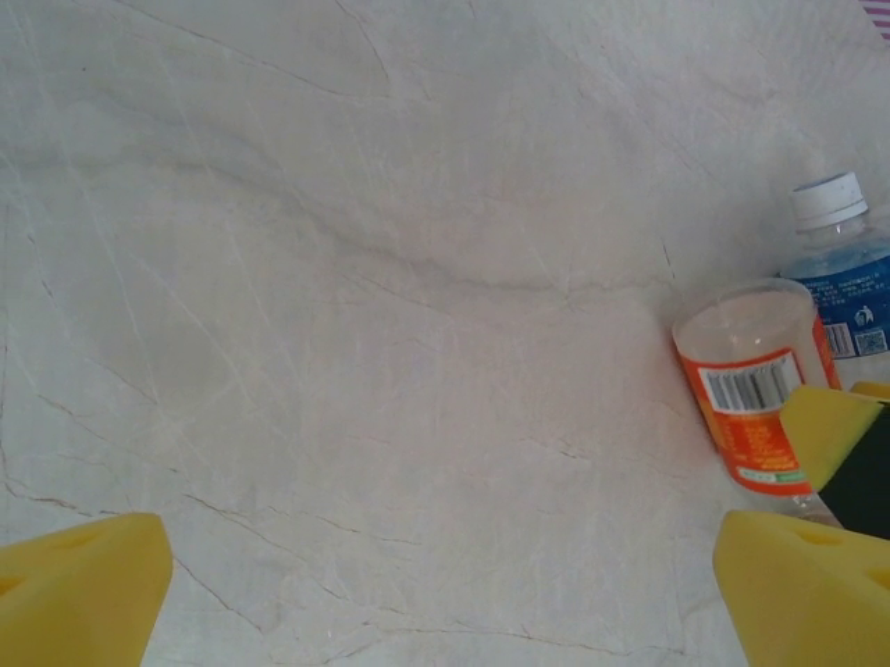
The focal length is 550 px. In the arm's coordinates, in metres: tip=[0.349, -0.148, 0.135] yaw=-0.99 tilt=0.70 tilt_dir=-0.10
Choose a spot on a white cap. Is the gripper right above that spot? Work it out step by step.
White cap: pixel (826, 202)
Spot straight below the gripper: (288, 455)
Gap right in the picture ≈ 0.265 m
Gap up in the picture ≈ 0.116 m
Picture right, in the arm's axes = (cos(yaw), sin(yaw)) = (cos(-0.99), sin(-0.99)) = (0.549, -0.836)
Picture up, in the arm's axes = (-sin(yaw), cos(yaw)) = (0.836, 0.549)
Move = gap right × picture right + gap up × picture up = 0.265 × (0.549, -0.836) + 0.116 × (0.836, 0.549) = (0.242, -0.158) m
Target = tip + move = (0.349, -0.148) + (0.242, -0.158) = (0.591, -0.306) m
Distance to move = √(0.242² + (-0.158)²) = 0.289 m
Lined up (within 0.02 m)? 0.289 ≥ 0.02, so no
